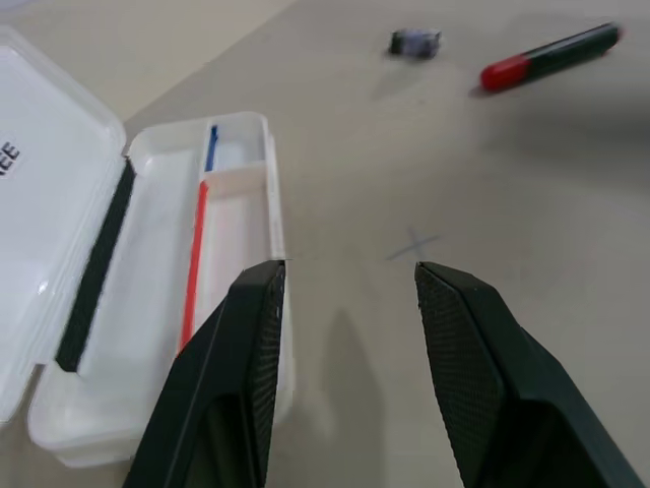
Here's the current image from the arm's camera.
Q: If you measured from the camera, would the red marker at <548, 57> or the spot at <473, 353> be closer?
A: The spot at <473, 353>
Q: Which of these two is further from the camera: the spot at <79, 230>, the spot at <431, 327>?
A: The spot at <79, 230>
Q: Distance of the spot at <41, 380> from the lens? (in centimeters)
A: 14.7 cm
